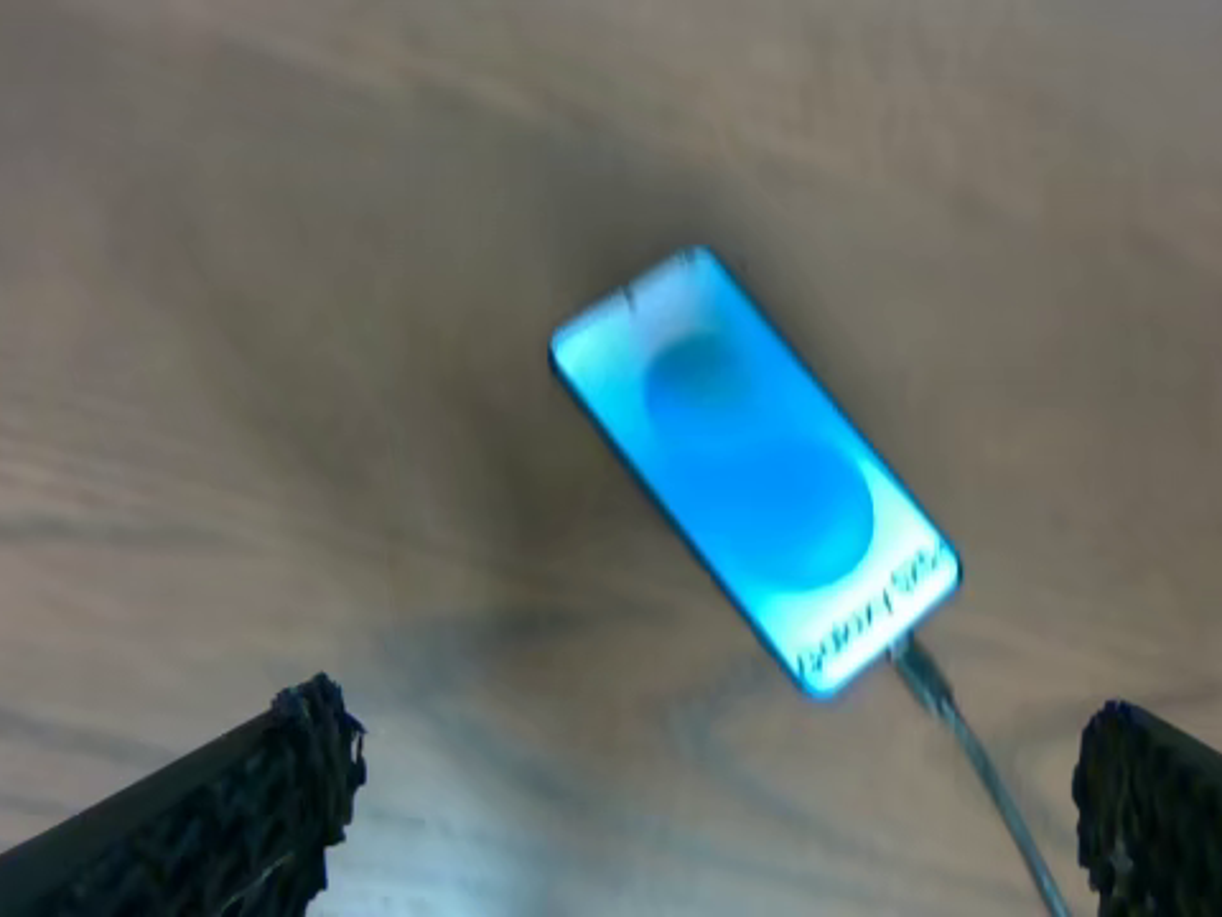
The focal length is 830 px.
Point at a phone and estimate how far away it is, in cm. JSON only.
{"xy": [821, 546], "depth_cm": 28.6}
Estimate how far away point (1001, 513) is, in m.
0.31
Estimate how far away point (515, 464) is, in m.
0.28
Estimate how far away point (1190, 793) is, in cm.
7.6
